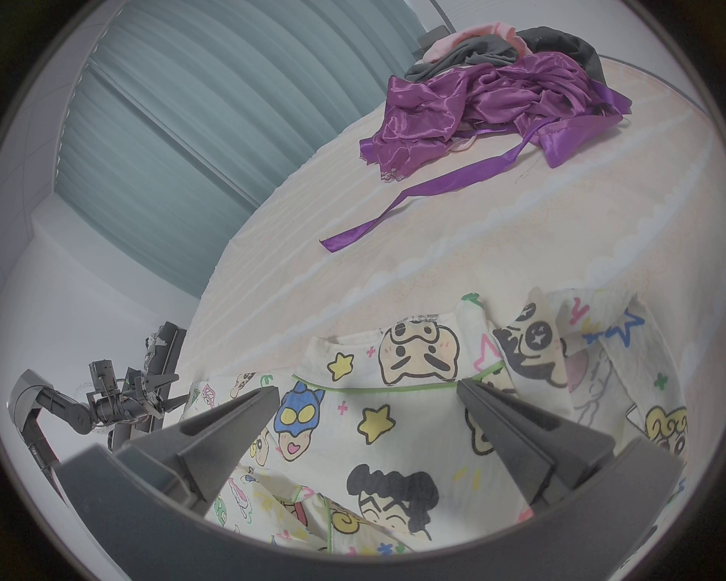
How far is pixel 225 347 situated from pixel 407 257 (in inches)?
14.34

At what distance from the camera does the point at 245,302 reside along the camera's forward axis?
35.6 centimetres

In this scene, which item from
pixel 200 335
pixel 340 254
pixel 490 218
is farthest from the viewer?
pixel 200 335

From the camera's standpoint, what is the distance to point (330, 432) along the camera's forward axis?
10.9 cm

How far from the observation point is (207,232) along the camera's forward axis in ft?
4.766

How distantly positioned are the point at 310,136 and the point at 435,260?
1454 mm

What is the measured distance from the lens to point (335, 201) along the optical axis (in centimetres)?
32.5

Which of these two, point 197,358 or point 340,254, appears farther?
point 197,358

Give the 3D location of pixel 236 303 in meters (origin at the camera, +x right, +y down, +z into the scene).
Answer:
(-0.285, 0.026, 0.398)

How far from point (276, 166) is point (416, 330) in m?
1.570

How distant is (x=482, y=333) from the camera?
98mm

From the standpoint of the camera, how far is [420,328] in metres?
0.124

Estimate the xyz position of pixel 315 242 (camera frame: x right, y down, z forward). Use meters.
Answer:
(-0.071, -0.073, 0.284)

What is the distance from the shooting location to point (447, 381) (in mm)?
97

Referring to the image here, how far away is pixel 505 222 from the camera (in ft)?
0.392

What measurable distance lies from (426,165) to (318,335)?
0.239 metres

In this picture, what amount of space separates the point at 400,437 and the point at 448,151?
0.295 m

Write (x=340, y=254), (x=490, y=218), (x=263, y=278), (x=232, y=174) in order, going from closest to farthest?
(x=490, y=218), (x=340, y=254), (x=263, y=278), (x=232, y=174)

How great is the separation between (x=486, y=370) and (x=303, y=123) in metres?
1.548

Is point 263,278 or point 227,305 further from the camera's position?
point 227,305

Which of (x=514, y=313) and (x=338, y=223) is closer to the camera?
(x=514, y=313)

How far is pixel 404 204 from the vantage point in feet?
0.657

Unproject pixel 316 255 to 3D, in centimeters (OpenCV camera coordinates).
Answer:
(-6.2, -4.8, 26.0)
